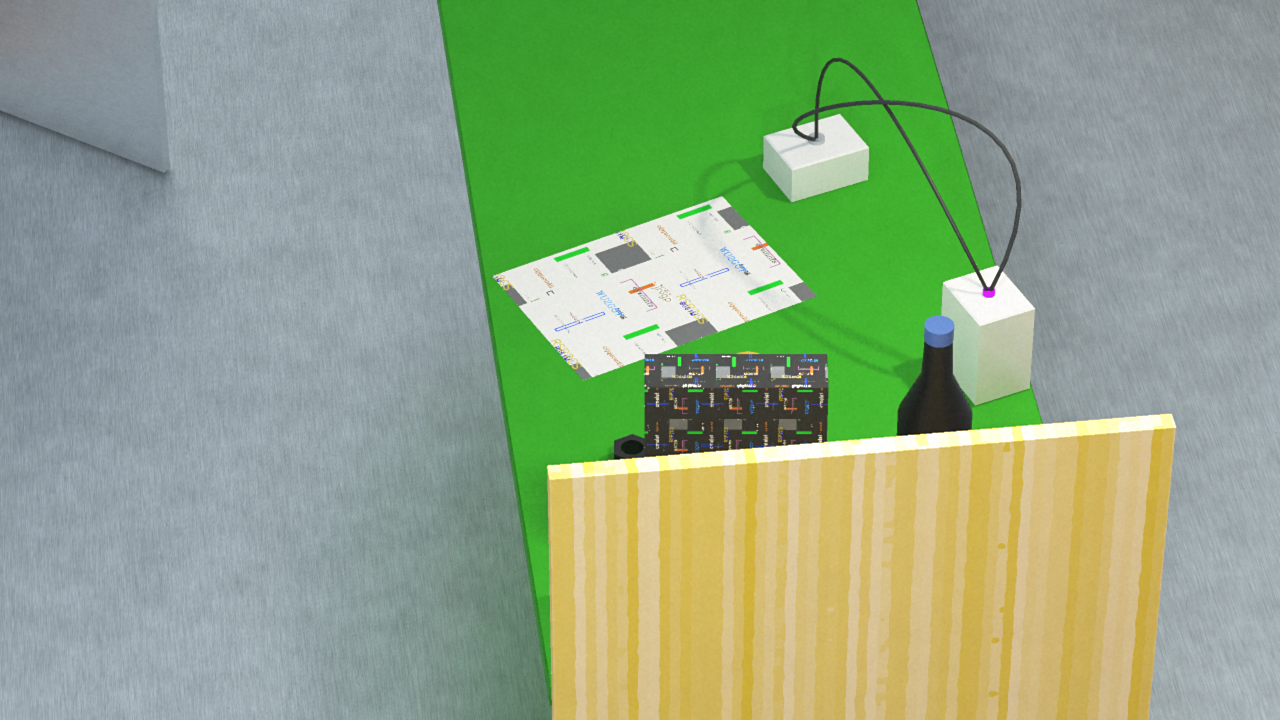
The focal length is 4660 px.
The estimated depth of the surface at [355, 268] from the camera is 21 feet.
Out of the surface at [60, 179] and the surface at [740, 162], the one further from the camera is the surface at [60, 179].
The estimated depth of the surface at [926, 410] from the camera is 15 feet.
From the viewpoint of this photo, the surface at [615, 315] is 17 feet away.
